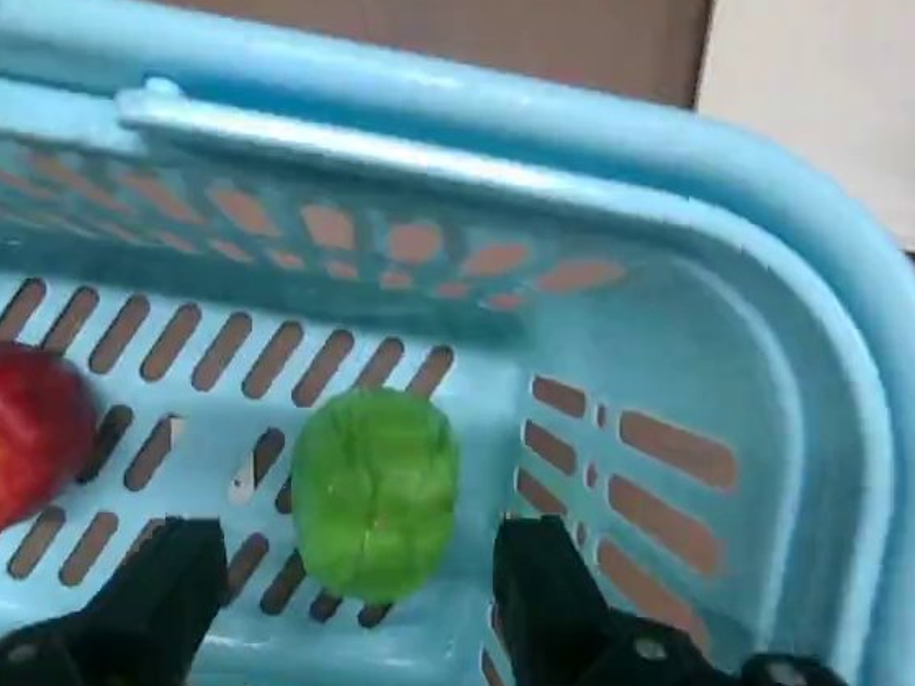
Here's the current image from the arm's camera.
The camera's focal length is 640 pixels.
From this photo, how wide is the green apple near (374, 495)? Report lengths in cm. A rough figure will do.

6 cm

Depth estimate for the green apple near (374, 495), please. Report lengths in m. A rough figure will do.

0.21 m

